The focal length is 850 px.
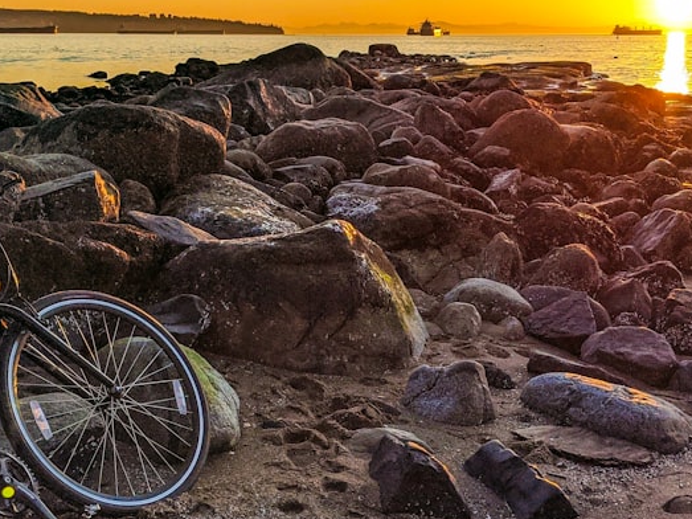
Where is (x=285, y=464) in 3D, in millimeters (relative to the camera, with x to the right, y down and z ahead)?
(-345, 1155, 4863)

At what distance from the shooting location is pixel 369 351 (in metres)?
6.17

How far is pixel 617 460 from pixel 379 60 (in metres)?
50.0

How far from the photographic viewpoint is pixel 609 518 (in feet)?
14.9

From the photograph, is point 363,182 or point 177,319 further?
point 363,182

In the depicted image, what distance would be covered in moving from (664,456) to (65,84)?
34.6 meters

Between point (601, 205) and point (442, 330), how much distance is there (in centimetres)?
551

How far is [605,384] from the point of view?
575 cm

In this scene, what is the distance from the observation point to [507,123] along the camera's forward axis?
15.2 metres

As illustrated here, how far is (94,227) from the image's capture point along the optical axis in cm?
601

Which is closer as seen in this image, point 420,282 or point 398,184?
point 420,282

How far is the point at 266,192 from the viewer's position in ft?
29.8

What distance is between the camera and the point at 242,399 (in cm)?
554

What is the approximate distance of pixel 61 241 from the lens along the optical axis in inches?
224

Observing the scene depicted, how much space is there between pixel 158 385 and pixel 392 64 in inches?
1833

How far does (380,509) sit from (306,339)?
5.91 ft

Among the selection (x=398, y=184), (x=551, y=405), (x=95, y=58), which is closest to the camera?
(x=551, y=405)

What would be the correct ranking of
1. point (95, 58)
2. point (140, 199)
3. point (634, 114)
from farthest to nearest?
point (95, 58) → point (634, 114) → point (140, 199)

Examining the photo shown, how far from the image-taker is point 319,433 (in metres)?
5.16

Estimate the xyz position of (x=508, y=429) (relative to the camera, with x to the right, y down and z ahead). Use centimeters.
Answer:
(104, 108, 549)

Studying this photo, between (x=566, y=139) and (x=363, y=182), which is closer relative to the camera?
(x=363, y=182)

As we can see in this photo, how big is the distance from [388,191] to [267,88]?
8.49 meters

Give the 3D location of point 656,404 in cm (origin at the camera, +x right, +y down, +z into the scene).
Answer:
(200, 93, 552)
